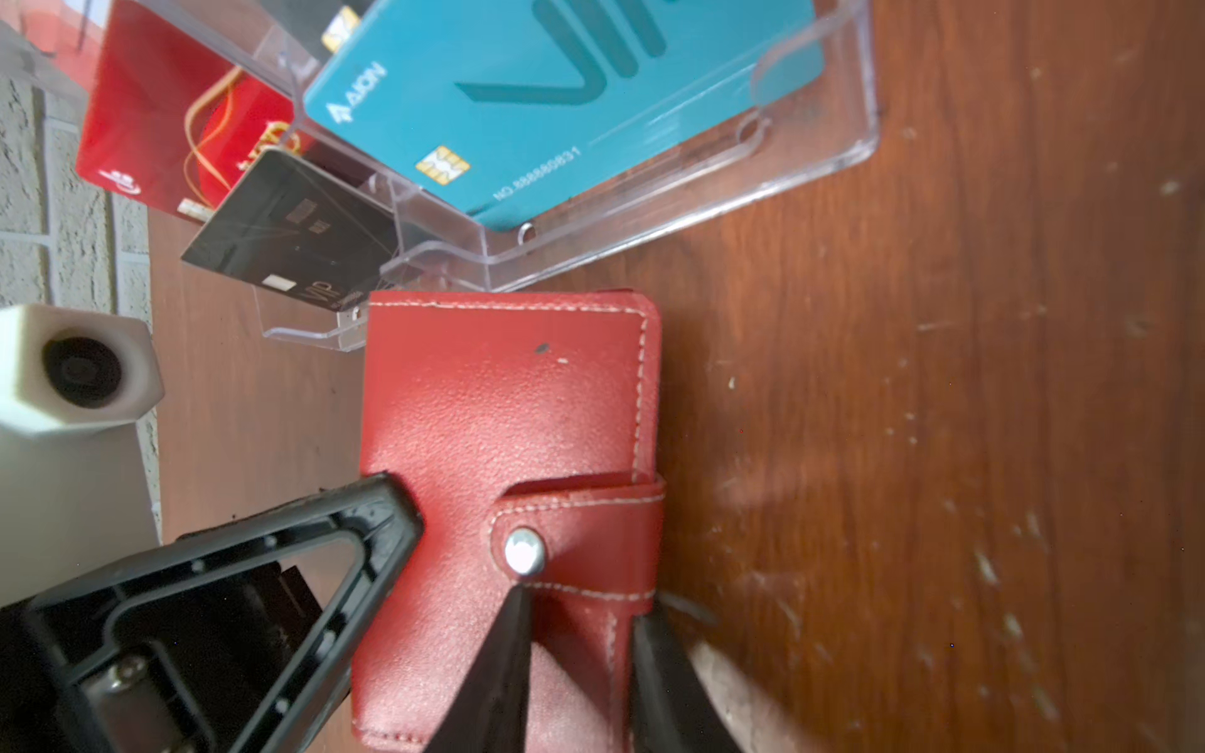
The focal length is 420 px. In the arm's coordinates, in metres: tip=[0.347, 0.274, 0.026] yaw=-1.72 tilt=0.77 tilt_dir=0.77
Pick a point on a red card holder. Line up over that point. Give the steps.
Red card holder: at (512, 385)
Spot straight below the gripper: (573, 608)
Offset right in the picture ≈ -0.008 m
Offset up in the picture ≈ 0.047 m
Picture right, in the arm's axes = (cos(yaw), sin(yaw)) = (cos(-1.72), sin(-1.72)) = (-0.149, -0.989)
Picture up, in the arm's axes = (-sin(yaw), cos(yaw)) = (0.989, -0.149)
Move = offset right × picture right + offset up × picture up = -0.008 × (-0.149, -0.989) + 0.047 × (0.989, -0.149) = (0.048, 0.001) m
Goal = tip + move = (0.347, 0.274) + (0.048, 0.001) = (0.395, 0.275) m
Length of the move = √(0.048² + 0.001²) = 0.048 m
Lined up before the move (within 0.02 m)? 0.048 ≥ 0.02, so no
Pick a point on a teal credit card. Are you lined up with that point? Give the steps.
Teal credit card: at (508, 100)
Spot straight below the gripper: (573, 608)
Offset right in the picture ≈ -0.005 m
Offset up in the picture ≈ 0.099 m
Picture right, in the arm's axes = (cos(yaw), sin(yaw)) = (cos(-1.72), sin(-1.72)) = (-0.149, -0.989)
Picture up, in the arm's axes = (-sin(yaw), cos(yaw)) = (0.989, -0.149)
Move = offset right × picture right + offset up × picture up = -0.005 × (-0.149, -0.989) + 0.099 × (0.989, -0.149) = (0.099, -0.010) m
Goal = tip + move = (0.347, 0.274) + (0.099, -0.010) = (0.446, 0.264) m
Length of the move = √(0.099² + (-0.010)²) = 0.100 m
Lined up (within 0.02 m)? 0.100 ≥ 0.02, so no
